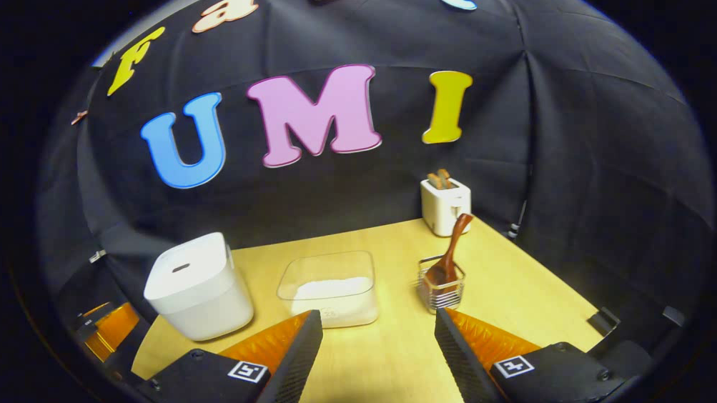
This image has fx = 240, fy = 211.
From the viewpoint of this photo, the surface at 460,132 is 74.5 cm away.
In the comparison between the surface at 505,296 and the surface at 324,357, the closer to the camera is the surface at 324,357.
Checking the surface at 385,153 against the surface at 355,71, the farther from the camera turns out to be the surface at 385,153.
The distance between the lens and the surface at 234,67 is 45.9 cm.
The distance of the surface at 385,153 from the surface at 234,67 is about 56.1 cm.
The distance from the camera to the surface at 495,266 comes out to 50.1 cm.
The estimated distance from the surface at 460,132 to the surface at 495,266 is 53.7 cm.
